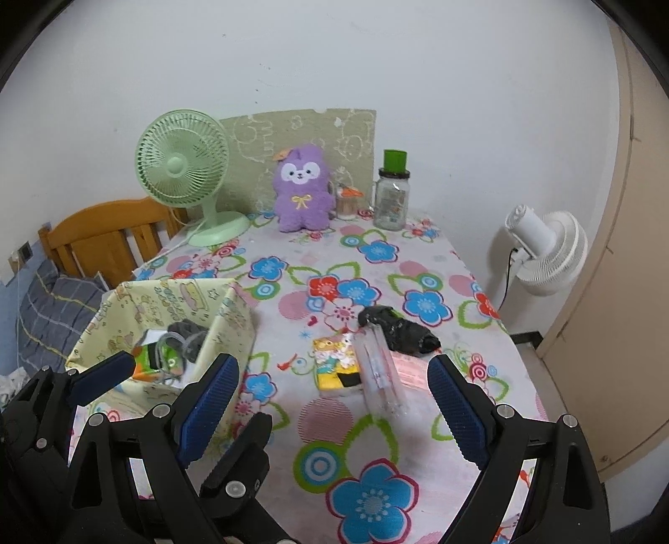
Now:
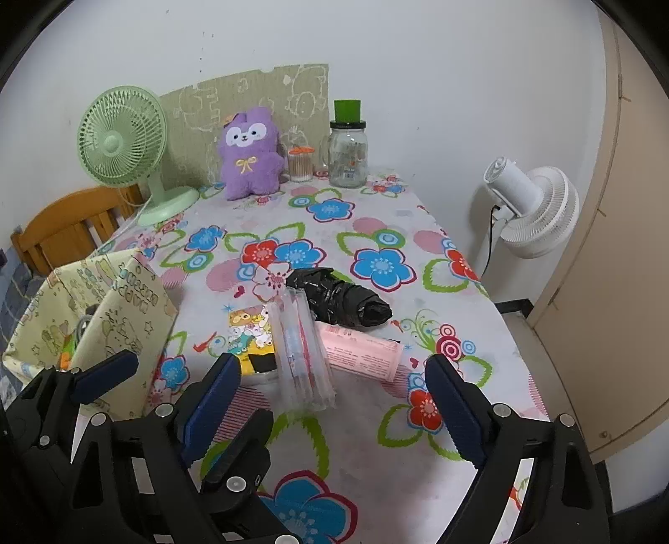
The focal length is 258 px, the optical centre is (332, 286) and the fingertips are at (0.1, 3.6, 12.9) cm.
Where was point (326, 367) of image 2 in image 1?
[401, 382]
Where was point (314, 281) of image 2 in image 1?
[383, 318]
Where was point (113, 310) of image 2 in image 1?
[222, 334]
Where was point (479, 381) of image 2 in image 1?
[499, 395]
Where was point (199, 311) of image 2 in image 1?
[277, 335]
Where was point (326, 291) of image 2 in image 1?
[391, 325]
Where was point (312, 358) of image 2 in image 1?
[392, 376]
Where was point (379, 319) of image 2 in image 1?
[432, 349]
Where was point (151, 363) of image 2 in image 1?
[239, 378]
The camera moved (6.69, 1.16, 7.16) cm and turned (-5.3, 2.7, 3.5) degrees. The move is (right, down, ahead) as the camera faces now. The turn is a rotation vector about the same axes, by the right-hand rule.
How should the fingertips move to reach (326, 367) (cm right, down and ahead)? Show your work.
In image 1: (401, 382)
Lens distortion: too large to triangulate
Depth by eye ≈ 18.0 cm
Right of the camera = (x − centre x) × depth ÷ focal length = (326 − 332) × 18.0 ÷ 258 = -0.4 cm
Down from the camera = (y − centre y) × depth ÷ focal length = (367 − 286) × 18.0 ÷ 258 = 5.7 cm
From the fingertips = (right, down, depth) − fingertips = (-0.4, 5.7, 18.0) − (0.1, 3.6, 12.9) = (-0.5, 2.1, 5.1) cm
Would the fingertips close on that exact spot? no
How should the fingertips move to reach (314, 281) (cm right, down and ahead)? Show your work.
In image 1: (383, 318)
Lens distortion: small
Without the rotation = (383, 318) rotated by (5.3, -2.7, -3.5) degrees = (371, 291)
Parallax in x = 371 − 314 = 57 px
Pixels from centre = 371 − 332 = 39 px
Depth = (focal length × move right − pixels from centre × move ahead) ÷ parallax = (258 × 6.69 − 39 × 7.16) ÷ 57 = (1726.02 − 279.24) ÷ 57 = 1446.78 ÷ 57 = 25.4 cm
Right of the camera = (x − centre x) × depth ÷ focal length = (314 − 332) × 25.4 ÷ 258 = -1.8 cm
Down from the camera = (y − centre y) × depth ÷ focal length = (281 − 286) × 25.4 ÷ 258 = -0.5 cm
From the fingertips = (right, down, depth) − fingertips = (-1.8, -0.5, 25.4) − (0.1, 3.6, 12.9) = (-1.9, -4.1, 12.5) cm
Would the fingertips close on that exact spot? no
